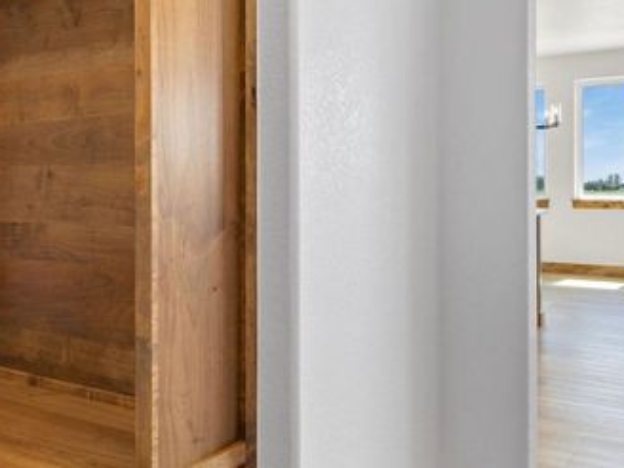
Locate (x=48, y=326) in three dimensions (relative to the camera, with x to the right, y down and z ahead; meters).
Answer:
(-0.74, 0.25, 2.01)

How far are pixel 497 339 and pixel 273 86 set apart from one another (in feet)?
3.62

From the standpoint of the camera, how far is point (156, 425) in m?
1.40

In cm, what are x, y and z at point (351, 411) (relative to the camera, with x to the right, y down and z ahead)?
(10, 43, 179)

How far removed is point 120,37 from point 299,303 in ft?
2.77

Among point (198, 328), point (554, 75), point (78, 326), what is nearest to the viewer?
point (198, 328)

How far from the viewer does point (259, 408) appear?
164 centimetres

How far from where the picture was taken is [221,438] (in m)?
1.61

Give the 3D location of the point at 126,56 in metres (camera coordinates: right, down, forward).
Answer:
(-0.48, -0.47, 1.81)

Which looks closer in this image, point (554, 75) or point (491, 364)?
point (491, 364)

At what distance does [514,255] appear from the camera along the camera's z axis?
214 centimetres

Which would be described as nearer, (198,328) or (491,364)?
(198,328)

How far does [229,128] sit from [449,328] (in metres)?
1.06

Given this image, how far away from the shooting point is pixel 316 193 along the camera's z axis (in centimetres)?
163

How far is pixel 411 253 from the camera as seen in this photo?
6.79 feet

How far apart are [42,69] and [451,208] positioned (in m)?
1.29

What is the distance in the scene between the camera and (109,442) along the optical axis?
5.36 ft

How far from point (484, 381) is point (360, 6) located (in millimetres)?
1189

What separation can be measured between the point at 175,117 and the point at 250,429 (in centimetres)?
72

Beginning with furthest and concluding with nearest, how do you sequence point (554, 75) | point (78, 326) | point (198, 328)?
point (554, 75)
point (78, 326)
point (198, 328)

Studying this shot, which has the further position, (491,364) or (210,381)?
(491,364)

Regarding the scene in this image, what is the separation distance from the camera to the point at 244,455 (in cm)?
163

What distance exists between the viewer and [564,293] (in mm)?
6999
